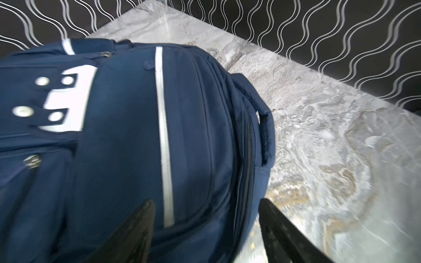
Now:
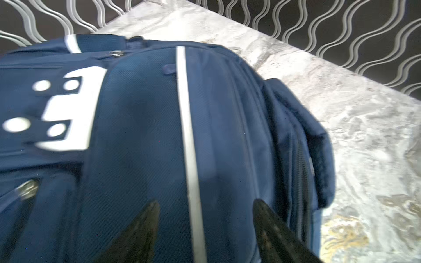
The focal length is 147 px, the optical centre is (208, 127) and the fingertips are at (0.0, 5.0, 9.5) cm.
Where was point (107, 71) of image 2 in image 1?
[98, 69]
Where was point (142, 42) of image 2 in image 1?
[129, 44]
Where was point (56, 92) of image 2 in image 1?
[54, 87]
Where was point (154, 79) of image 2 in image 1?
[136, 73]
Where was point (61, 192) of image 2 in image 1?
[60, 164]
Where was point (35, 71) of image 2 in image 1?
[35, 69]
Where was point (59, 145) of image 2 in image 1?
[58, 127]
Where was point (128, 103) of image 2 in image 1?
[115, 94]
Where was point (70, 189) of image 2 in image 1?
[67, 161]
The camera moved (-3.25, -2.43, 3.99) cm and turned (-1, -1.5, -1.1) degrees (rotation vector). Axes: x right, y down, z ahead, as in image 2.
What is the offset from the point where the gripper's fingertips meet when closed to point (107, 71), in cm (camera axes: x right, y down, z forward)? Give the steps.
In image 1: (98, 69)
Lens distortion: small
Without the rotation = (98, 69) rotated by (1, 1.5, 1.1) degrees = (104, 65)
Disparity in y = 65 − 71 = -6 px, too small to triangulate
Depth ≈ 18.0 cm
Right of the camera ≈ -12.3 cm
Down from the camera ≈ -6.4 cm
From the fingertips = (right, down, depth) − fingertips = (-12.3, -6.4, 18.0) − (0.0, 5.0, 9.5) = (-12.3, -11.4, 8.5) cm
If I closed now, would that point be between the fingertips? no
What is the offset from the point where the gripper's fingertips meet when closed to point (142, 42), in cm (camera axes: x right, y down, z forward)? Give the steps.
In image 1: (129, 44)
Lens distortion: small
Without the rotation = (129, 44) rotated by (1, 1.5, 1.1) degrees = (135, 40)
Disparity in x = 135 − 142 = -7 px, too small to triangulate
Depth ≈ 23.4 cm
Right of the camera ≈ -10.5 cm
Down from the camera ≈ -12.6 cm
From the fingertips = (right, down, depth) − fingertips = (-10.5, -12.6, 23.4) − (0.0, 5.0, 9.5) = (-10.5, -17.6, 13.9) cm
If I closed now, would that point be between the fingertips? no
